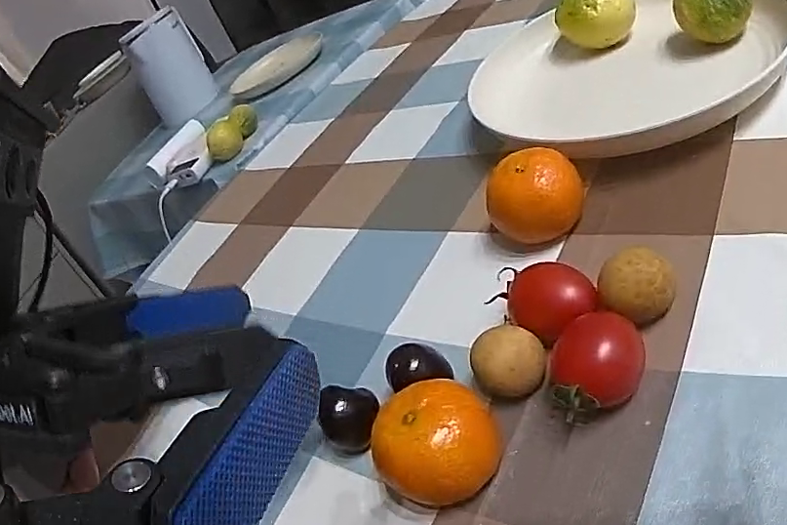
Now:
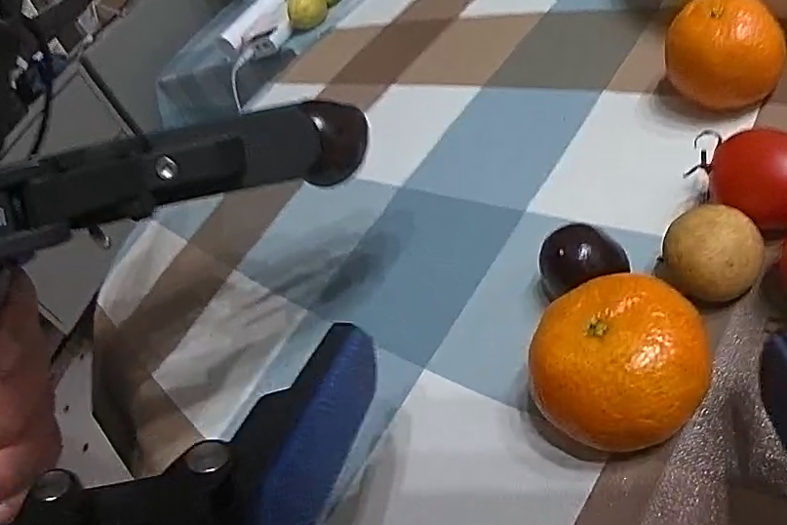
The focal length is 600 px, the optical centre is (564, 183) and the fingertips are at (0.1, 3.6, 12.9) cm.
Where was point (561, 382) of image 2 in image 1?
[386, 455]
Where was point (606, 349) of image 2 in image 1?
[412, 431]
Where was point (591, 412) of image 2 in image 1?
[407, 476]
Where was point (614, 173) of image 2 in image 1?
[451, 300]
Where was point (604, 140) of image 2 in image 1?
[446, 273]
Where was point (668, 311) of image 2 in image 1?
[456, 404]
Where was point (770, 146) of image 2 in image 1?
[550, 277]
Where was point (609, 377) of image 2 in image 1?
[414, 450]
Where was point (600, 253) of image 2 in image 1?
[426, 364]
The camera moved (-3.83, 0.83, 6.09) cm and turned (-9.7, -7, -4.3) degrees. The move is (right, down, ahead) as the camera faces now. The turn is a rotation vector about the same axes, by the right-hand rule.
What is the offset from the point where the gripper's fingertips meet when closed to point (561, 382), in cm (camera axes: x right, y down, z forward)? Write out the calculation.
Same point in image 1: (386, 455)
Lens distortion: too large to triangulate
Estimated depth ≈ 12.3 cm
Right of the camera = (x - centre x) · depth / focal length = (561 - 564) · 12.3 / 600 = -0.1 cm
Down from the camera = (y - centre y) · depth / focal length = (382 - 183) · 12.3 / 600 = 4.1 cm
From the fingertips = (right, down, depth) - fingertips = (-0.1, 4.1, 12.3) - (0.1, 3.6, 12.9) = (-0.2, 0.5, -0.6) cm
Between the fingers? yes
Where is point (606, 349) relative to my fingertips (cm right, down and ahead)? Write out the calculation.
Same point in image 1: (412, 431)
Lens distortion: too large to triangulate
Estimated depth ≈ 12.1 cm
Right of the camera ≈ 0.9 cm
Down from the camera ≈ 3.5 cm
From the fingertips = (right, down, depth) - fingertips = (0.9, 3.5, 12.1) - (0.1, 3.6, 12.9) = (0.8, -0.1, -0.8) cm
Between the fingers? yes
